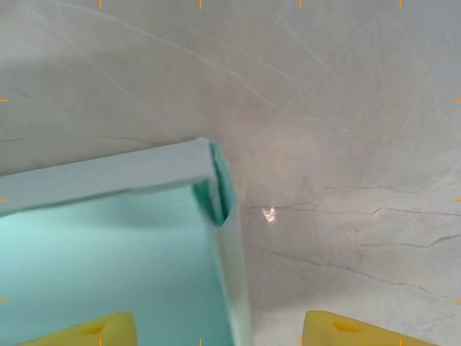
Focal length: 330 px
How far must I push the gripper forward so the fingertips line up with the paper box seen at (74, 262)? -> About 0.029m along the axis.
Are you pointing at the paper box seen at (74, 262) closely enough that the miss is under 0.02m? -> No
